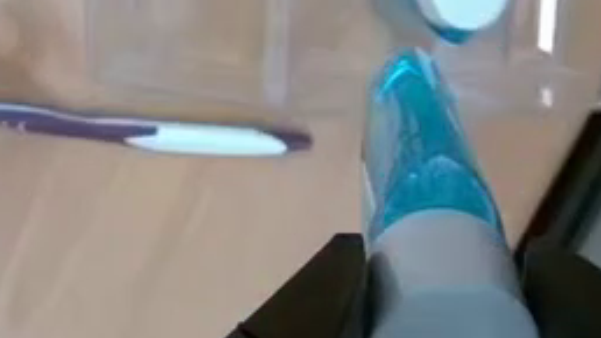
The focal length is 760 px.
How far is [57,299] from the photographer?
31.1 centimetres

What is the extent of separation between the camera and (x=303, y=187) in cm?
31.3

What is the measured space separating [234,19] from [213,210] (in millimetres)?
77

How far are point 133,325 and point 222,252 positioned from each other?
4.6cm

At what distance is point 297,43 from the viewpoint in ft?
0.982

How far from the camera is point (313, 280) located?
0.292 ft

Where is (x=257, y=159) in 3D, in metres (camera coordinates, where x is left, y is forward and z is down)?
(0.017, 0.309, -0.004)

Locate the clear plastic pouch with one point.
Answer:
[317,5]

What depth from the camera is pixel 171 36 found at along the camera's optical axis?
293mm

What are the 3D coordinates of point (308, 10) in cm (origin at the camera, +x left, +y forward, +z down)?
(-0.4, 29.7, -6.3)

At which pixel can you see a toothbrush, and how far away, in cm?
(43, 122), 29.1 cm

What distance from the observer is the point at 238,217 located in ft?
1.027

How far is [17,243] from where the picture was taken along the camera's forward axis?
30.5 cm

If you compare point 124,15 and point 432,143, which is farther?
point 124,15

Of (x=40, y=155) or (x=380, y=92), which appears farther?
(x=40, y=155)

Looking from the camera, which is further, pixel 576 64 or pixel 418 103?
pixel 576 64

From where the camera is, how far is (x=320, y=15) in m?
0.298

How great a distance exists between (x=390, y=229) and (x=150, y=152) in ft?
0.685

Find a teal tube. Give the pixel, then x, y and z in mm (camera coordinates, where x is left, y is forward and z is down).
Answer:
[427,187], at (-19, 113, 3)

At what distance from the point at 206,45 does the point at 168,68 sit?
0.017 m
